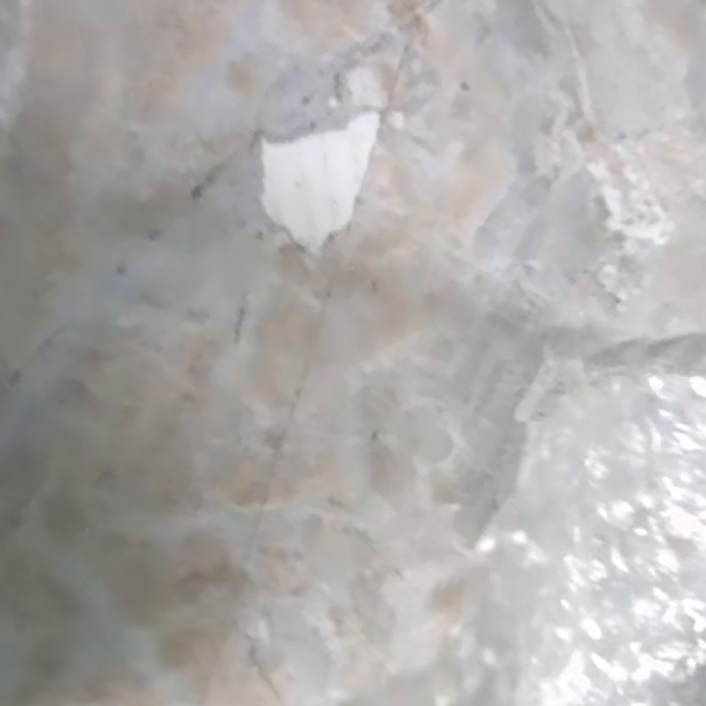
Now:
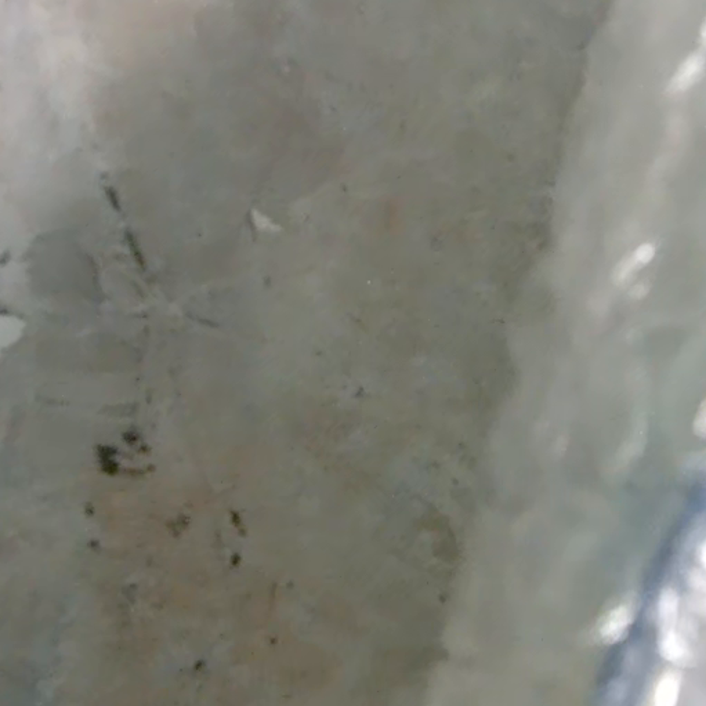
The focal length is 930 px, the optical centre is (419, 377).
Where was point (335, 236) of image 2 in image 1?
out of view
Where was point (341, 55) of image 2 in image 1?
out of view
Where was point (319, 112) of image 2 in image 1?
out of view
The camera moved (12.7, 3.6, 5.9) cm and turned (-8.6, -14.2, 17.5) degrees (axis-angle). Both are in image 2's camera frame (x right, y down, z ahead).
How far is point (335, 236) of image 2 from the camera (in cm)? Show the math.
Match in image 1: out of view, so can't triangulate
Estimated depth ≈ 10.6 cm
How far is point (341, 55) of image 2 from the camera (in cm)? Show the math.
Match in image 1: out of view, so can't triangulate
Estimated depth ≈ 10.4 cm
